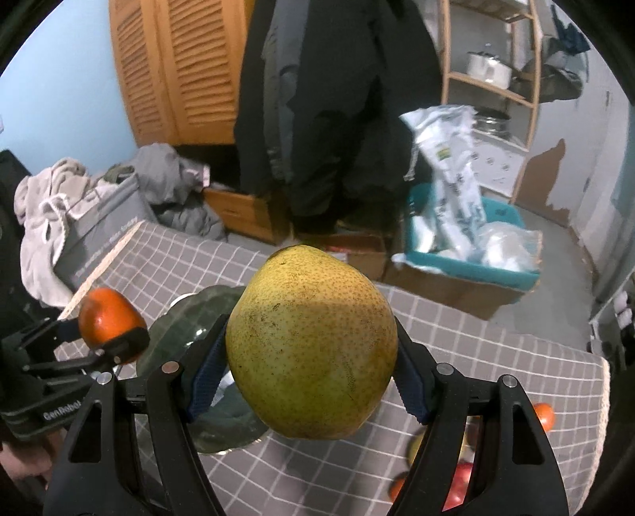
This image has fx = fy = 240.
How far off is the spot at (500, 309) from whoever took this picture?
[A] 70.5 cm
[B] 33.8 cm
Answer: [A] 70.5 cm
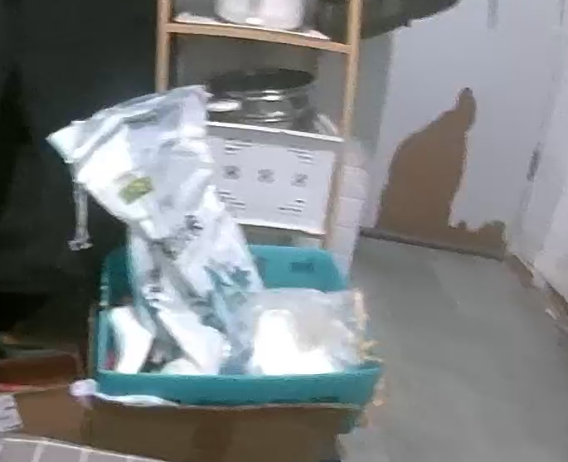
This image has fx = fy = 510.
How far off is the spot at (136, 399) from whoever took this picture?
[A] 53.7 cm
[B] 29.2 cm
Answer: [A] 53.7 cm
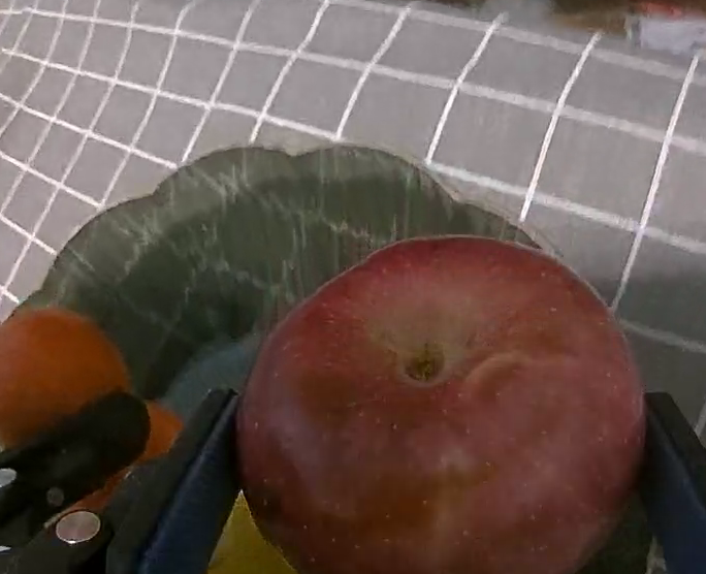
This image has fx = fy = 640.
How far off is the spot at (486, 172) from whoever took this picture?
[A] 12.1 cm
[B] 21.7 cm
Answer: [B] 21.7 cm
